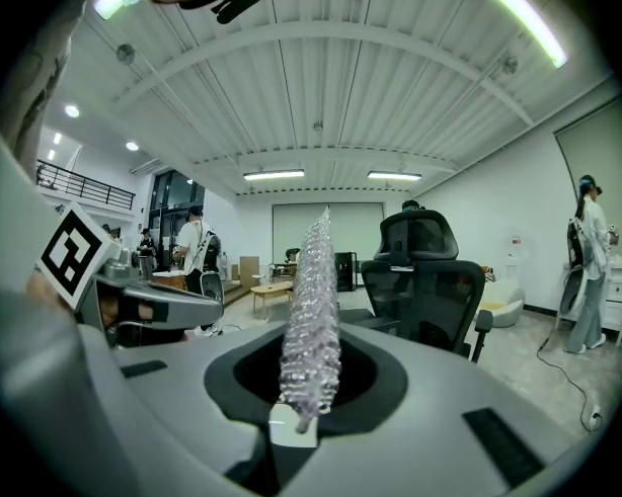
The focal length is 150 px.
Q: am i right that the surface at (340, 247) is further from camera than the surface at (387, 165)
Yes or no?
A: Yes.
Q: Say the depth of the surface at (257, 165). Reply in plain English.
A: Close to 2.65 m.
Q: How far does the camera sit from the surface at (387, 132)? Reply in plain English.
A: It's 1.90 m away.
